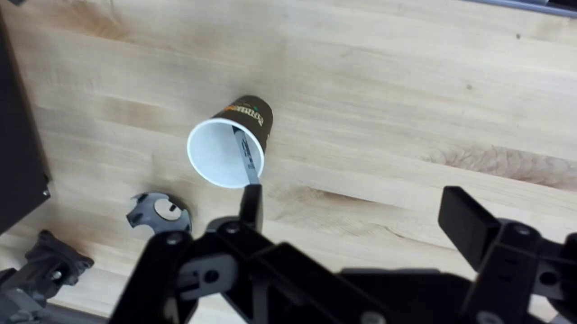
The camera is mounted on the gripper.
Tell me how far into the scene the marker near [245, 153] sits, measured from the camera. Use centimeters.
The marker near [245, 153] is at a depth of 38.3 cm.
depth of point [378, 22]
Use centimeters.
From where the picture was taken, point [378, 22] is about 36.5 cm away.
How much distance separates the camera from point [438, 180] (centimeters)?
Point [438, 180] appears at a camera distance of 45.5 cm.
